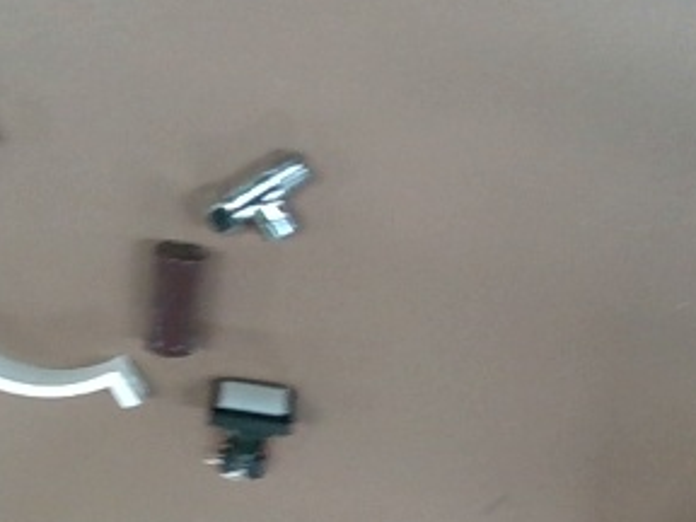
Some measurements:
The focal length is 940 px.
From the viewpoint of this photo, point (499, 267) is 55.4 centimetres away.
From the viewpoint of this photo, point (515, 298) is 56.2 centimetres away.
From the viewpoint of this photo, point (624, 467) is 60.8 centimetres away.
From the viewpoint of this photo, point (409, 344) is 56.8 centimetres away.
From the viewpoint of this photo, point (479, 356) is 57.3 centimetres away.
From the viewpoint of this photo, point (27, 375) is 55.0 centimetres away.
